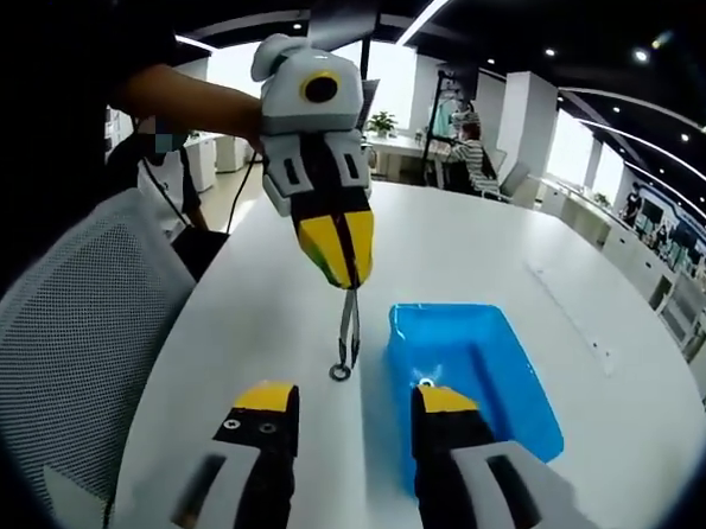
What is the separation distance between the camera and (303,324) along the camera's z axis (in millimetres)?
260

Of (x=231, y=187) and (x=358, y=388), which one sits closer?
(x=358, y=388)

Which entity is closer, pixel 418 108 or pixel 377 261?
pixel 377 261

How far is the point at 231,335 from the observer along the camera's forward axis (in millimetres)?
233

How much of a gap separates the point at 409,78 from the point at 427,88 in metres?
0.331

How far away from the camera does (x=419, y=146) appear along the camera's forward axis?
7.084 feet

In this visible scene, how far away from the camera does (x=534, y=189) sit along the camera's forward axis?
3.060m

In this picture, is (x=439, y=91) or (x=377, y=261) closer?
(x=377, y=261)

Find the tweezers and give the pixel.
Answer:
(350, 324)

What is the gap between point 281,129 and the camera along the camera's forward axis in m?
0.165

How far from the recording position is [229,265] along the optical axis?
0.337 m

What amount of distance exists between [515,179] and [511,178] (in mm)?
35

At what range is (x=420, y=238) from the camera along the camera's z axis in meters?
0.461

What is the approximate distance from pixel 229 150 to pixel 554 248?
13.597 feet

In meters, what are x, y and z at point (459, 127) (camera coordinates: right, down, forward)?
(0.859, -1.127, 1.693)

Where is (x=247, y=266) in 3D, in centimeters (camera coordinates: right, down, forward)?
(-15.1, 0.1, 33.8)

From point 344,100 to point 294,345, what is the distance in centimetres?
22.3

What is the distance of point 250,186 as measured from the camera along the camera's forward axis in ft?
9.784
